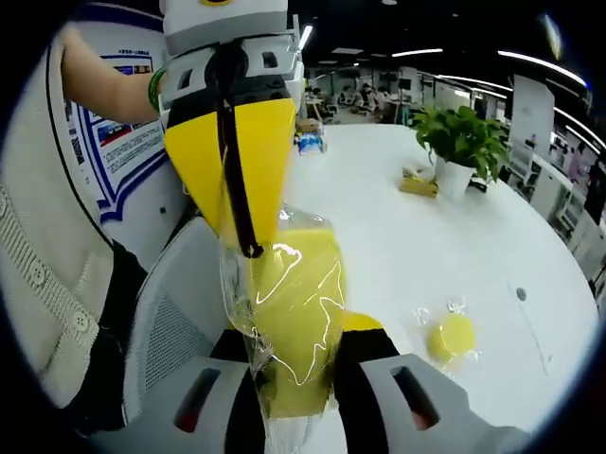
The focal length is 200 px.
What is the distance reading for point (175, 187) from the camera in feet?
6.228

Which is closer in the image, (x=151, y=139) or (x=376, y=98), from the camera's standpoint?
(x=151, y=139)

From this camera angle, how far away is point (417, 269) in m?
0.366

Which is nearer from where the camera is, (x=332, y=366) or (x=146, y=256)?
(x=332, y=366)

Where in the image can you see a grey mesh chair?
(166,331)

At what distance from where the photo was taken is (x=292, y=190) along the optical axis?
2.220ft

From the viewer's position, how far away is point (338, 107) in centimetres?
512.3

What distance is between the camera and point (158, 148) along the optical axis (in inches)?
61.34

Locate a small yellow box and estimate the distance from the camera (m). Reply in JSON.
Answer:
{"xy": [418, 183], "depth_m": 0.565}

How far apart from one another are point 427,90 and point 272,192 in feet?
20.390

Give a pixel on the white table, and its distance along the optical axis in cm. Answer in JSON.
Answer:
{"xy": [417, 236], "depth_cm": 44.0}

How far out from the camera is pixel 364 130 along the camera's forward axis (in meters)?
1.344

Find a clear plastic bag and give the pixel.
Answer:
(294, 317)

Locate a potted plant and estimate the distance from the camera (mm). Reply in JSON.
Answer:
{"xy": [462, 142], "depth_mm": 395}

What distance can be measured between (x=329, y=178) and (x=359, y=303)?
0.504m

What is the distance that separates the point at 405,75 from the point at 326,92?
2417 millimetres

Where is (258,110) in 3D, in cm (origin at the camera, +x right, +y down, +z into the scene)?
(-1.6, -4.0, 6.1)

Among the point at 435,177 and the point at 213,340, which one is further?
the point at 435,177

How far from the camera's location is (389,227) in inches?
18.85

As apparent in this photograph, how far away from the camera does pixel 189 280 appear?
27.2cm

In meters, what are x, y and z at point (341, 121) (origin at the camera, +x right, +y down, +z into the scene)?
(0.971, -2.678, 4.703)

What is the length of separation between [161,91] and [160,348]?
0.948 feet
